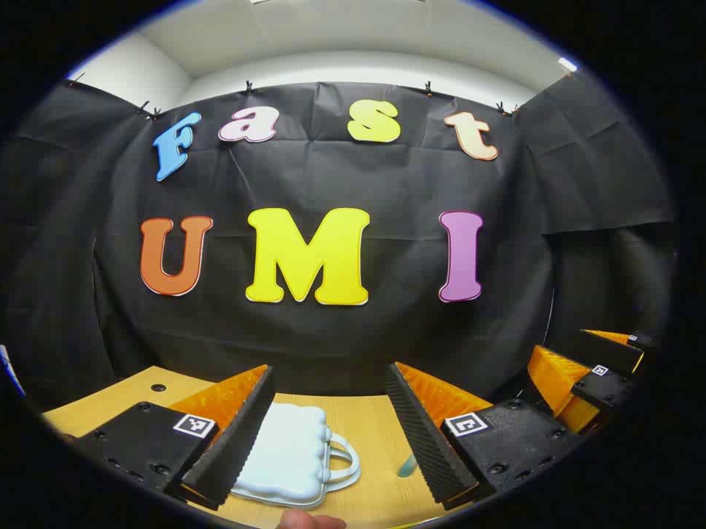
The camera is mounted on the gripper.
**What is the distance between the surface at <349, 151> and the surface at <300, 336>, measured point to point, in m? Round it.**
0.55m

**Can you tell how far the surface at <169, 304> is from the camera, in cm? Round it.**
50cm

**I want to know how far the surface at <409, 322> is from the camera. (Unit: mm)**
562mm

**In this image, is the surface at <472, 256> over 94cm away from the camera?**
No

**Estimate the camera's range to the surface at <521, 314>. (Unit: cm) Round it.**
57cm

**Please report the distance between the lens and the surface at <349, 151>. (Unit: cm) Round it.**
54cm

